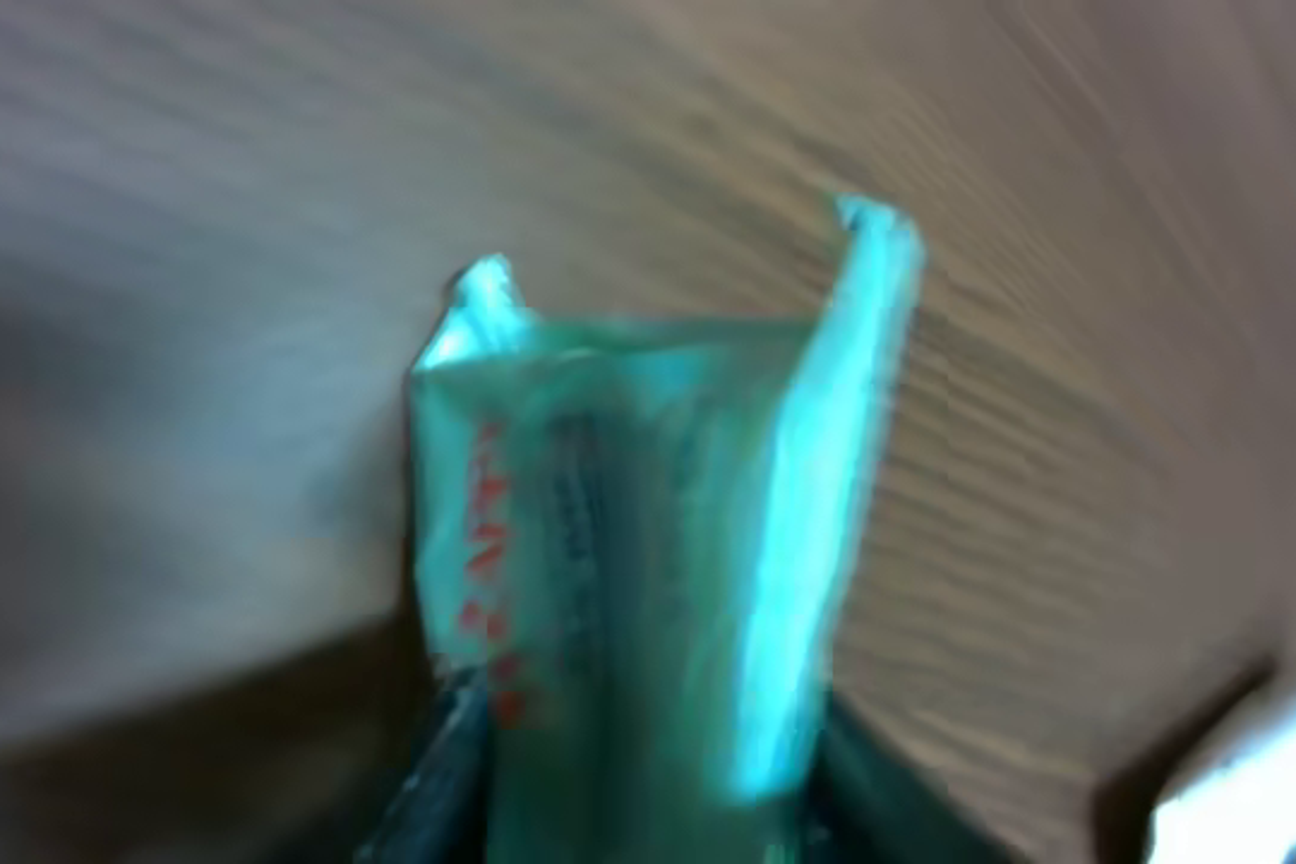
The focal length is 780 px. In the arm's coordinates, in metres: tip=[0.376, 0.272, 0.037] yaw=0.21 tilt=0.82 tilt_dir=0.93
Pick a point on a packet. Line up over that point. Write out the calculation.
Packet: at (642, 553)
Spot straight below the gripper: (632, 714)
Gap right in the picture: about -0.004 m
Gap up in the picture: about 0.020 m
Picture right, in the arm's axes = (cos(yaw), sin(yaw)) = (cos(0.21), sin(0.21)) = (0.978, 0.208)
Picture up, in the arm's axes = (-sin(yaw), cos(yaw)) = (-0.208, 0.978)
Move = gap right * picture right + gap up * picture up = -0.004 * (0.978, 0.208) + 0.020 * (-0.208, 0.978) = (-0.008, 0.019) m
Goal = tip + move = (0.376, 0.272) + (-0.008, 0.019) = (0.368, 0.291) m
Distance to move = sqrt((-0.008)^2 + 0.019^2) = 0.021 m
Already lined up (within 0.02 m)? 0.021 >= 0.02, so no
